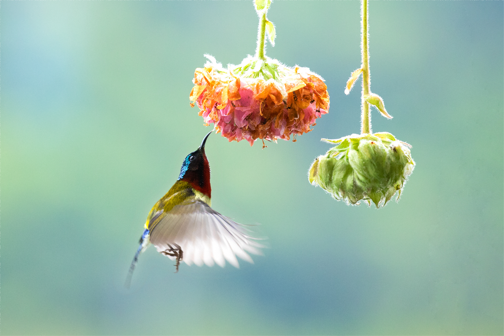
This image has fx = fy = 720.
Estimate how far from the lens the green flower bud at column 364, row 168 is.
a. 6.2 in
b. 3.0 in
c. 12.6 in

c

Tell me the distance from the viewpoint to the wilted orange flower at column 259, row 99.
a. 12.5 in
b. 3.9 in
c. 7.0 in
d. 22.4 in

a

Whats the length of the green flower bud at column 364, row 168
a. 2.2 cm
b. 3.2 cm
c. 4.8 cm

c

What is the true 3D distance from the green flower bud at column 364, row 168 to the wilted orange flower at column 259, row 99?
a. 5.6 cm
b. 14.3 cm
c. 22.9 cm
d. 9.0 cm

a

